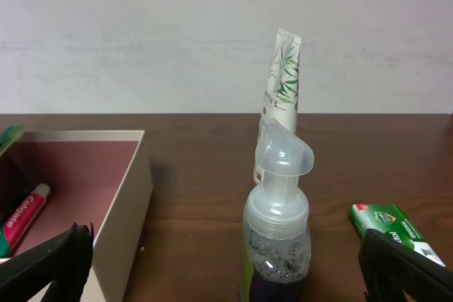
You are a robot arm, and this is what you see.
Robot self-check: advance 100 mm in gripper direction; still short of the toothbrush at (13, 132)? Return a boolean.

true

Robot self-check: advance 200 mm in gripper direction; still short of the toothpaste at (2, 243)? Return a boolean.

false

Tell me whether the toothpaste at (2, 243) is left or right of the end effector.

left

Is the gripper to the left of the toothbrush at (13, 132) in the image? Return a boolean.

false

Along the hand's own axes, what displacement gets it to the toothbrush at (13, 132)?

267 mm to the left, then 51 mm down, then 244 mm forward

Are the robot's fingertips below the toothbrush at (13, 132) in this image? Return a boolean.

true

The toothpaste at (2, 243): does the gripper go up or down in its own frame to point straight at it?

down

